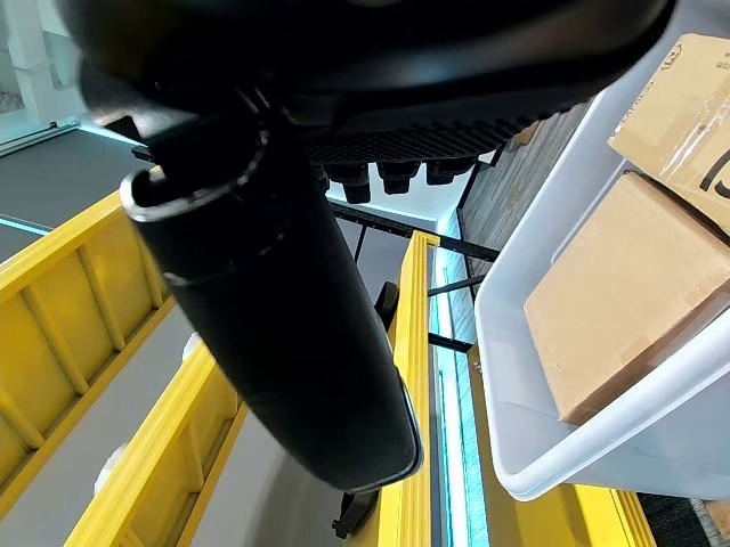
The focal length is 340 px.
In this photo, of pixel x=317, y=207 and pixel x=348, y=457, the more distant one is pixel x=348, y=457.
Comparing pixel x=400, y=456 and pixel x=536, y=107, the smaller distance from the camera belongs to pixel x=536, y=107.
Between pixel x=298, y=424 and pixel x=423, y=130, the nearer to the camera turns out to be pixel x=423, y=130.
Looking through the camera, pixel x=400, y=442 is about 100 millimeters away.
